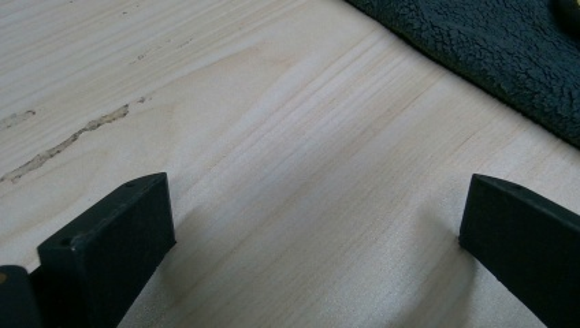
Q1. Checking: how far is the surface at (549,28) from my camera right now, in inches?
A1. 5.3 in

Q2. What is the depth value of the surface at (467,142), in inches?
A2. 4.5 in

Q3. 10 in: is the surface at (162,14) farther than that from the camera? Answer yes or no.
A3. no

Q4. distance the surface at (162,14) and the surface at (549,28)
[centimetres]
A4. 18.3 cm

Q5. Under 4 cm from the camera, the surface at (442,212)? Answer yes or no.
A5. no

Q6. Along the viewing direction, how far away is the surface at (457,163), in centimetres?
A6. 11.0 cm

